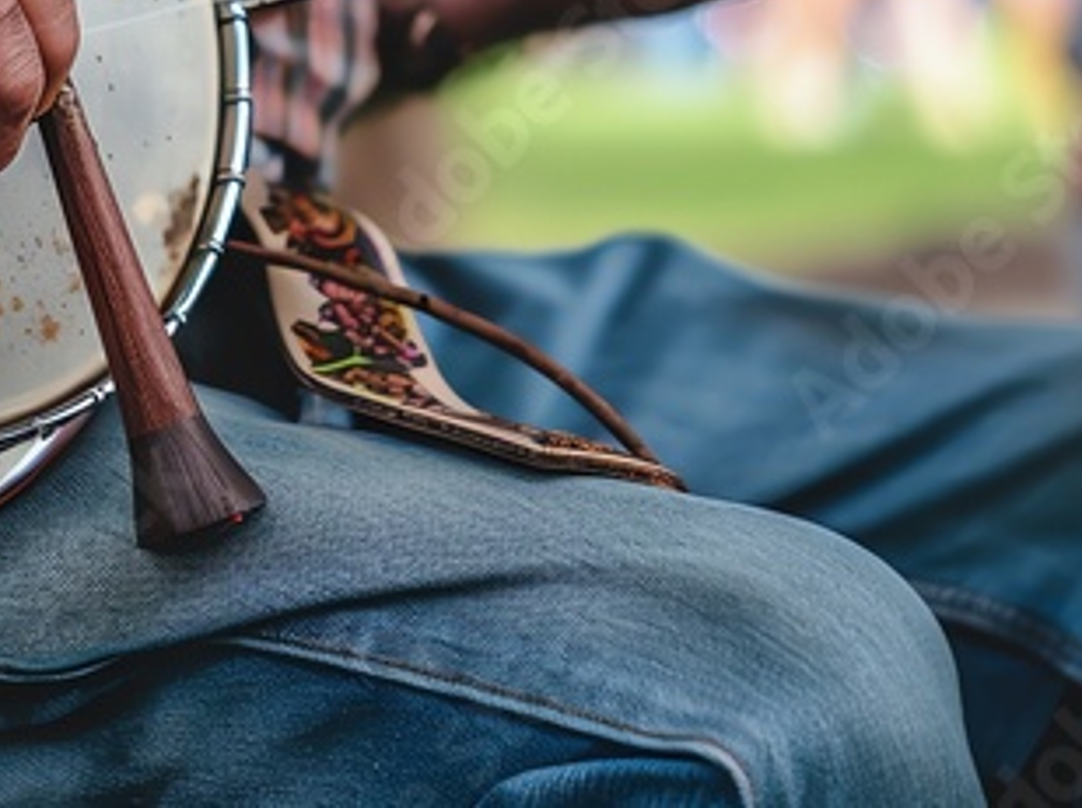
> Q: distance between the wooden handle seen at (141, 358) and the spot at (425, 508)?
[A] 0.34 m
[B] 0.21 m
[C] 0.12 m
C
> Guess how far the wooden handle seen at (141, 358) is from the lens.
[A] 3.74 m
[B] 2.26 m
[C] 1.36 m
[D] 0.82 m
C
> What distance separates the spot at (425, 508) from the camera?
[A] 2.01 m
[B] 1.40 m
B
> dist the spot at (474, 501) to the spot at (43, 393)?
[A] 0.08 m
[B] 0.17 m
B
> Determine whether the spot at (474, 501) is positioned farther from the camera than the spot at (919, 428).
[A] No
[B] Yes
A
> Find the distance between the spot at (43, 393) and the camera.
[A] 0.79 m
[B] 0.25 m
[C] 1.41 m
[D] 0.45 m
C
